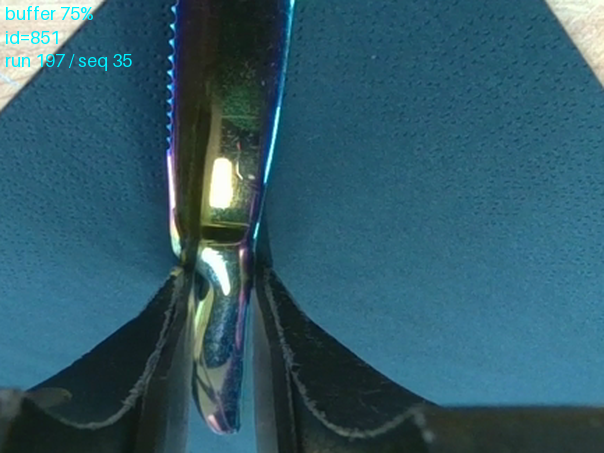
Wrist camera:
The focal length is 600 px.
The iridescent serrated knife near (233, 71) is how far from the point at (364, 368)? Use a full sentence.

The 3D distance between the point at (364, 368) and the iridescent serrated knife near (233, 71) comes to 0.051 metres.

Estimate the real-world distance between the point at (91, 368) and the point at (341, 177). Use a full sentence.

In the real scene, the point at (91, 368) and the point at (341, 177) are separated by 0.065 metres, point to point.

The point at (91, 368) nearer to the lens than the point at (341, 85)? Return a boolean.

true

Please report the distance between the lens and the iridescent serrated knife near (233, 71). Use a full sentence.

The depth of the iridescent serrated knife near (233, 71) is 0.099 metres.

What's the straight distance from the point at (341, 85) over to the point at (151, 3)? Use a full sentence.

The real-world distance between the point at (341, 85) and the point at (151, 3) is approximately 0.036 metres.

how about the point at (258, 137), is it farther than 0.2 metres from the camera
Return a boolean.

false

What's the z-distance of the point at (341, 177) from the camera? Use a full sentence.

The estimated depth of the point at (341, 177) from the camera is 0.126 metres.

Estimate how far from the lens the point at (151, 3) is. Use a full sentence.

The camera is separated from the point at (151, 3) by 0.094 metres.

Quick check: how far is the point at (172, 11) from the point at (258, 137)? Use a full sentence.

The straight-line distance between the point at (172, 11) and the point at (258, 137) is 0.027 metres.

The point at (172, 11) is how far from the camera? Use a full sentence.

The point at (172, 11) lies at roughly 0.094 metres from the camera.

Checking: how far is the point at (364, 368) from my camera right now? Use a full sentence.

The camera's distance to the point at (364, 368) comes out to 0.088 metres.

